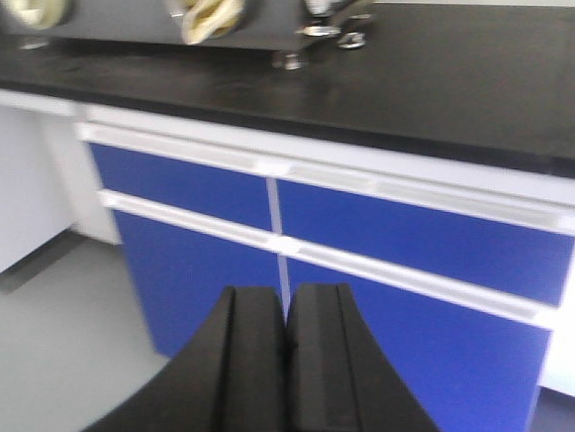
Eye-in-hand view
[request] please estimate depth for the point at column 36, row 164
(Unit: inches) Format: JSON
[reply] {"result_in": 61.3}
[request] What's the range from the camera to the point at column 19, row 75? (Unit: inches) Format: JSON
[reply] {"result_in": 35.3}
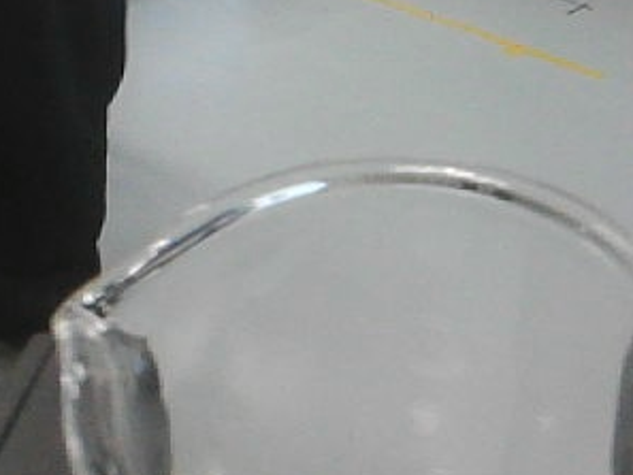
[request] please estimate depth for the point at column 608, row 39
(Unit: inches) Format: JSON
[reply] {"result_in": 116.2}
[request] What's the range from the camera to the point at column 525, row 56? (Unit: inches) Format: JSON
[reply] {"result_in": 110.3}
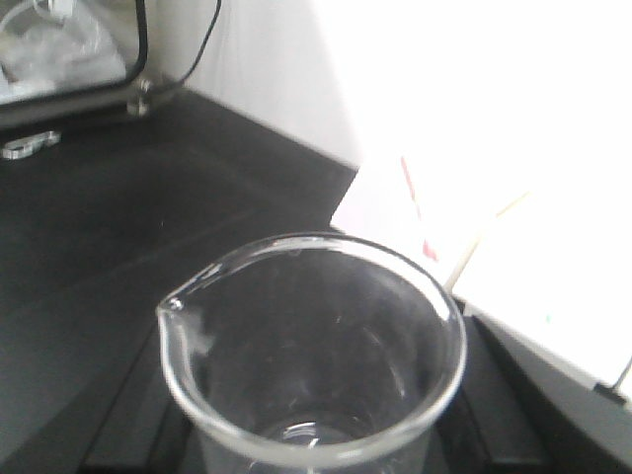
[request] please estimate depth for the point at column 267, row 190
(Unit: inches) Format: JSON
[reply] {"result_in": 29.2}
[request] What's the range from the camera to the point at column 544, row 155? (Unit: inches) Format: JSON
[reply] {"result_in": 25.0}
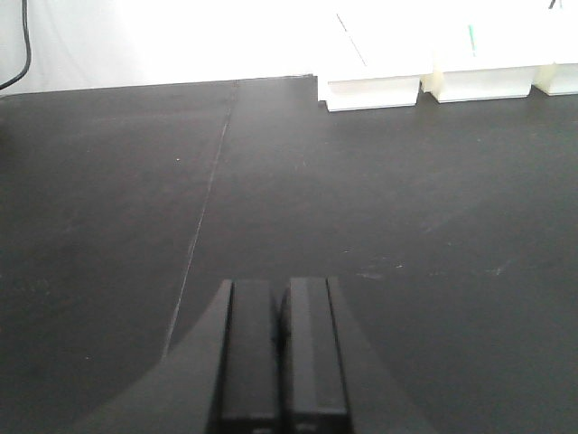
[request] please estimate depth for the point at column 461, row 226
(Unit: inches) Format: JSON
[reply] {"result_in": 15.5}
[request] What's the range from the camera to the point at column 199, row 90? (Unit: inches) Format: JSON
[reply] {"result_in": 31.2}
